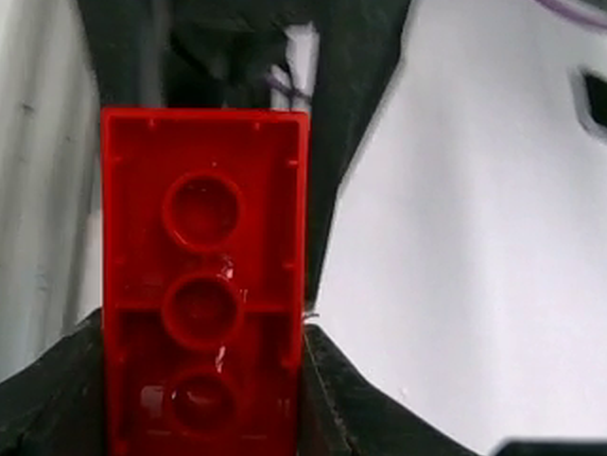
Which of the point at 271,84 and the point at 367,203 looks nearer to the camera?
the point at 271,84

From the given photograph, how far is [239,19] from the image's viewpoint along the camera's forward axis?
18.7 centimetres

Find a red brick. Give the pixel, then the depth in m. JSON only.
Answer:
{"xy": [205, 301], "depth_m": 0.117}

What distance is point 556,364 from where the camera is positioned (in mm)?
590

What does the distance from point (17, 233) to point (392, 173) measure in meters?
0.294

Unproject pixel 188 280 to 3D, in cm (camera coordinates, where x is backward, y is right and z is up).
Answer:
(-11.3, -1.8, -0.8)

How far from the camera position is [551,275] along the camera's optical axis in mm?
632

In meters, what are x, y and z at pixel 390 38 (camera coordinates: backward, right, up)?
(-0.138, 0.016, 0.034)

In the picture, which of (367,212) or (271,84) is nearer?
(271,84)

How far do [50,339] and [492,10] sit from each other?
56.3 cm

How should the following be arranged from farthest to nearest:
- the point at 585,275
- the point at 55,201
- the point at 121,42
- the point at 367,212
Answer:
the point at 585,275 > the point at 367,212 > the point at 55,201 > the point at 121,42

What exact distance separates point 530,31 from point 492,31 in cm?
6.0

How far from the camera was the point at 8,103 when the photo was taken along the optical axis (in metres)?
0.451

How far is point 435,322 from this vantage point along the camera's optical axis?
54.6 centimetres

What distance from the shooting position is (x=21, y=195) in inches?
16.99

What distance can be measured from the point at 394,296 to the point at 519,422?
0.422 ft

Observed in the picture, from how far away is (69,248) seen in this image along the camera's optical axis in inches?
17.07

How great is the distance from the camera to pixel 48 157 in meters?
0.452
